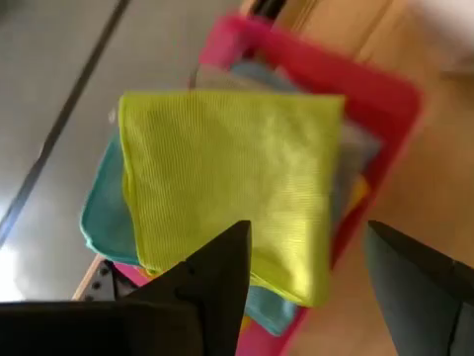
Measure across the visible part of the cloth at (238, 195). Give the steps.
Physical size ≈ 14.6 cm
Edge pixels: (124, 188), (328, 201)
Apparent size = √((328 − 124)² + (201 − 188)²) = 204 px
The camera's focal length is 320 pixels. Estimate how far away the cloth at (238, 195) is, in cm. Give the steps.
Distance = focal length × physical size ÷ apparent size = 320 × 14.6 ÷ 204 = 22.9 cm
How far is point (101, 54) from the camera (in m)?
1.59
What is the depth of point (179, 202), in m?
0.23
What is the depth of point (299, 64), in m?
0.31
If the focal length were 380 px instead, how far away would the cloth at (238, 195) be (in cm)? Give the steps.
Distance = focal length × physical size ÷ apparent size = 380 × 14.6 ÷ 204 = 27.2 cm
